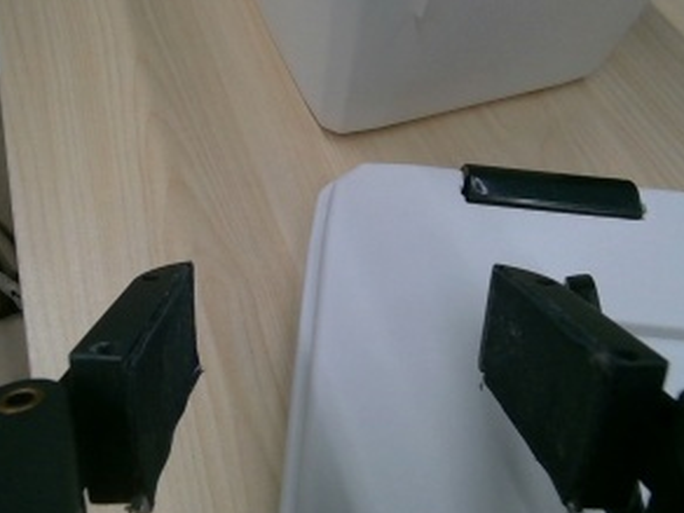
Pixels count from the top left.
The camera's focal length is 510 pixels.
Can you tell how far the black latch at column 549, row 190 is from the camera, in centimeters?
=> 20.4 centimeters.
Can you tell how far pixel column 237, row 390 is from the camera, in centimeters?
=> 18.3 centimeters.
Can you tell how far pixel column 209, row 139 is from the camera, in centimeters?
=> 23.7 centimeters.
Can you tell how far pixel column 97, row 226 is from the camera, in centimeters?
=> 20.8 centimeters.
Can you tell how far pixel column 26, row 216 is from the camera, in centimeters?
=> 20.6 centimeters.
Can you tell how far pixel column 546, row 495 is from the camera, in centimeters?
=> 15.3 centimeters.
